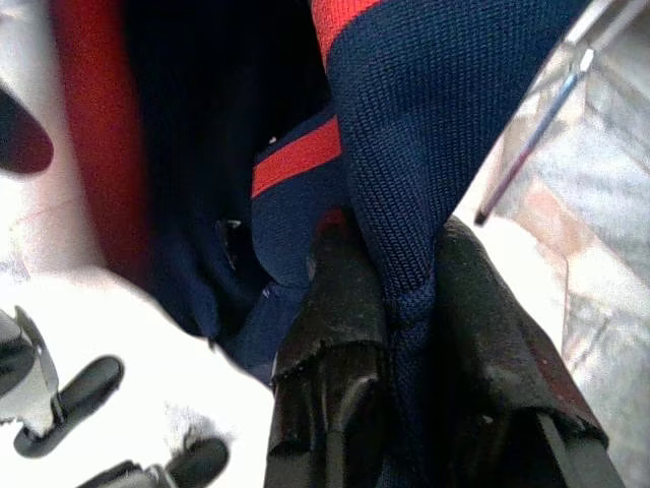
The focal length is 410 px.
Looking at pixel (233, 429) and pixel (502, 72), what sits nearer the lens is pixel (502, 72).
Measured from the camera, pixel (608, 394) is 33.1 in away.
Of pixel (349, 289) and pixel (167, 399), nearest the camera position is pixel (349, 289).
In this image, the depth of pixel (438, 330) is roughly 2.5 in.
The camera is separated from pixel (390, 89) by 2.4 in.
The segment joining pixel (438, 330) and pixel (349, 289) has a length of 0.6 in.
The estimated distance from pixel (167, 399) to pixel (233, 429) is 5.0 in.
The direct distance between pixel (502, 72) and pixel (608, 394) works out to 40.1 in.
